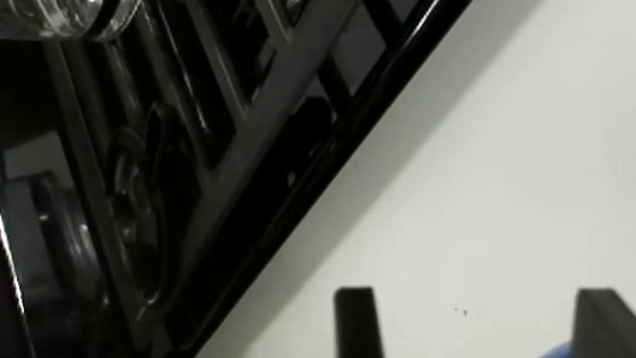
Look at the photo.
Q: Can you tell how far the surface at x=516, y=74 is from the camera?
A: About 30.9cm.
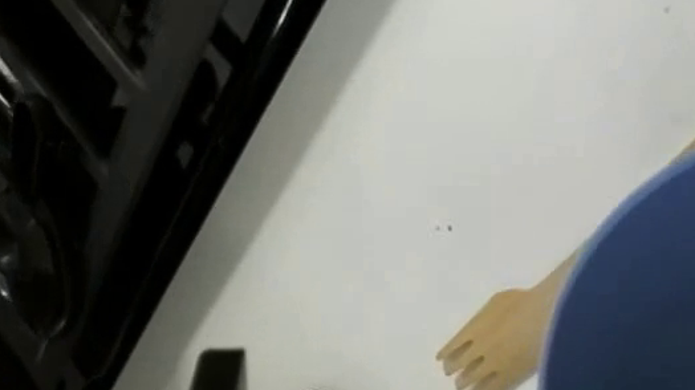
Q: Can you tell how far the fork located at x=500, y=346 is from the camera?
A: About 34.5cm.
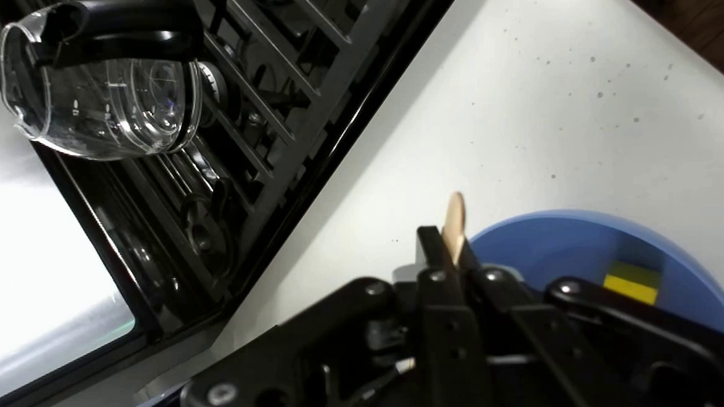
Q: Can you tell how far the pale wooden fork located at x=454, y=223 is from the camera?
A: About 16.5cm.
